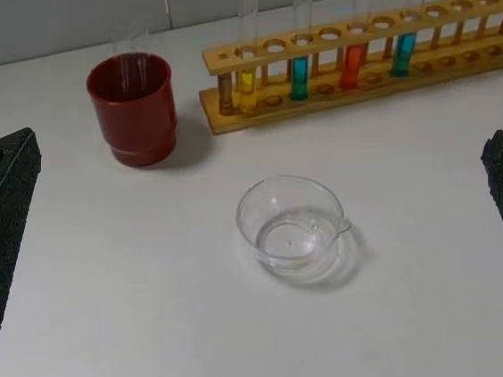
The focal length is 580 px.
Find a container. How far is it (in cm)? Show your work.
Position in the image: (295, 229)
Endpoints: (268, 178), (323, 279)
Apparent span = √((323 - 268)² + (279 - 178)²) = 115 px
Physical span ≈ 10.6 cm
Distance from the camera = focal length · physical span / apparent span = 580 · 10.6 / 115 = 53.5 cm
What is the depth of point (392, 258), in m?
0.482
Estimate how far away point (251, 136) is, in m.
0.590
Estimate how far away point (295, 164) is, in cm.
56.1
